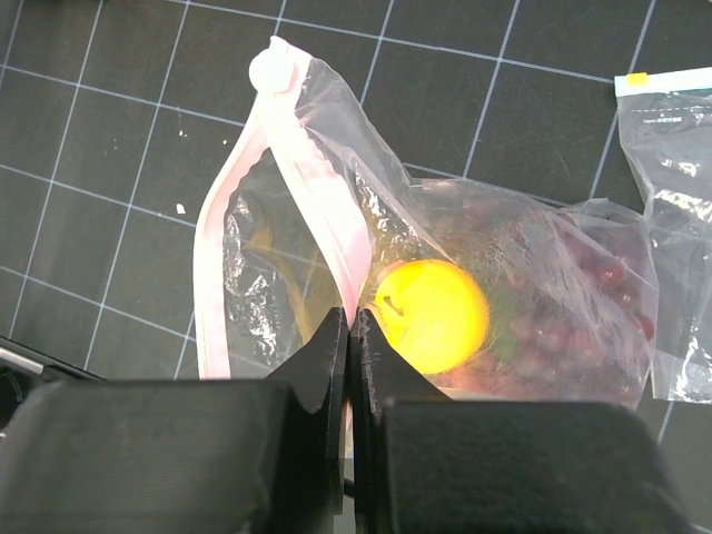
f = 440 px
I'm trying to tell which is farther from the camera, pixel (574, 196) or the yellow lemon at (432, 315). Pixel (574, 196) is the more distant one.
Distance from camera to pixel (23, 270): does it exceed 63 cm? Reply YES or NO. NO.
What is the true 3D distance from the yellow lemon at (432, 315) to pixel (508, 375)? My estimate is 12.2 cm.
